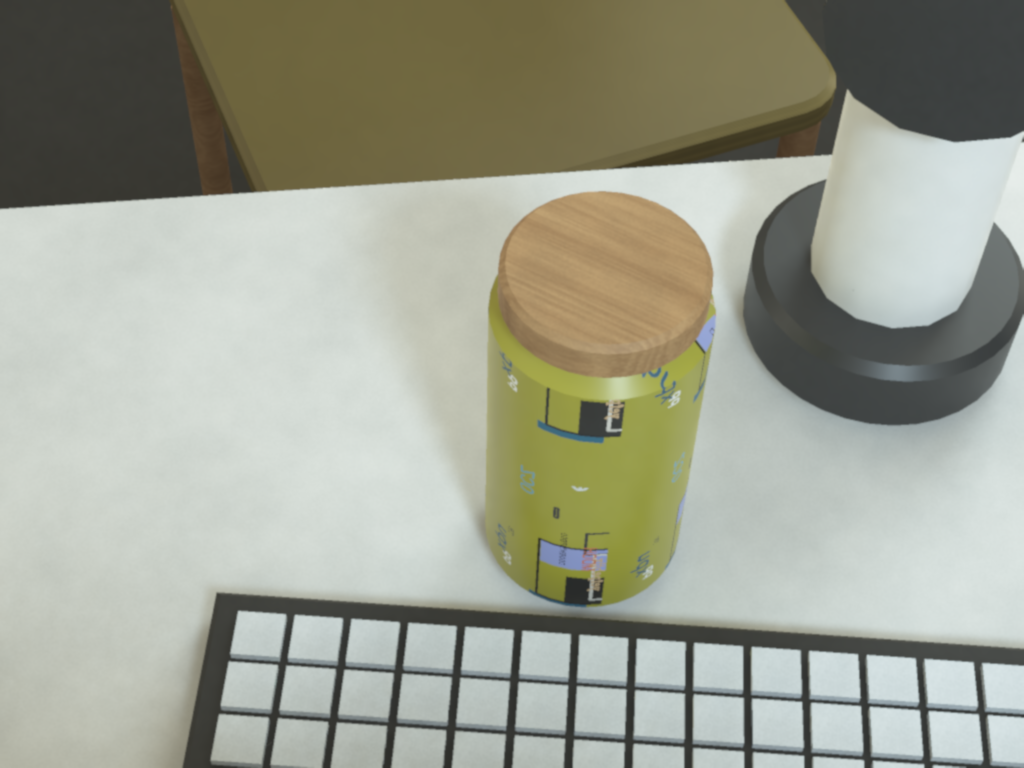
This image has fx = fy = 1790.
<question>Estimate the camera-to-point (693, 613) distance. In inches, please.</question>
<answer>About 24.3 in</answer>
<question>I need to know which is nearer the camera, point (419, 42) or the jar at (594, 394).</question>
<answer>The jar at (594, 394)</answer>
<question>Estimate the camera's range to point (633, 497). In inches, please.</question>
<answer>About 22.1 in</answer>
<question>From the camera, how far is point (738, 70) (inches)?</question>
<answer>About 52.2 in</answer>
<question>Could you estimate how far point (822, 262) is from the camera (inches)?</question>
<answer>About 25.8 in</answer>
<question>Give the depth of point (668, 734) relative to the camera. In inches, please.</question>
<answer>About 22.5 in</answer>
